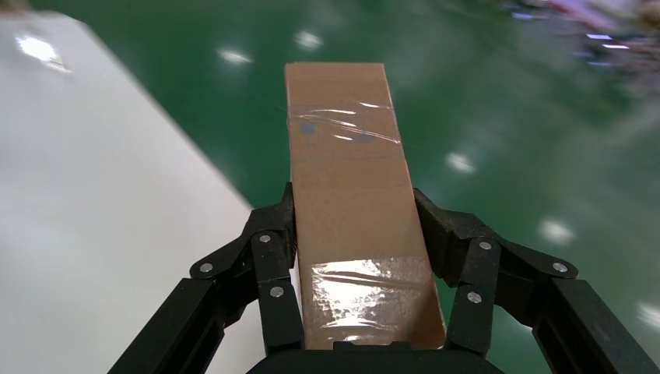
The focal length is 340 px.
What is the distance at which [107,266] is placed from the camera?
562 millimetres

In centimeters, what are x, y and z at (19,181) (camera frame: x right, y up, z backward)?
(-55.5, 1.6, -59.6)

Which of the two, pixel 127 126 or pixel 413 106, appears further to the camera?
pixel 413 106

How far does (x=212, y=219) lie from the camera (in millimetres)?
663

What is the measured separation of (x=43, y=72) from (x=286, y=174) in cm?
57.5

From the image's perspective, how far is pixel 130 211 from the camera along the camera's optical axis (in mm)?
624

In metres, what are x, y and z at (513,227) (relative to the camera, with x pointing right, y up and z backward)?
(0.466, -0.095, -0.869)

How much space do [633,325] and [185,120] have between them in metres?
1.156

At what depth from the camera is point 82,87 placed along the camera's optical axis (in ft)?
2.451

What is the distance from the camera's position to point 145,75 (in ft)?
2.692

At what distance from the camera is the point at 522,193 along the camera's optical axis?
37.39 inches

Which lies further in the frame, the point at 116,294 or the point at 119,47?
the point at 119,47

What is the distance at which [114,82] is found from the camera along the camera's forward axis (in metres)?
0.779

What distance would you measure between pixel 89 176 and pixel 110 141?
3.59 inches

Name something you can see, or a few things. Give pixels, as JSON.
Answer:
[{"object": "box", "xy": [350, 179]}]

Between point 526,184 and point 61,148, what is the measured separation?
1135mm

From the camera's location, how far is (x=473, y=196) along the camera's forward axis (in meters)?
0.893
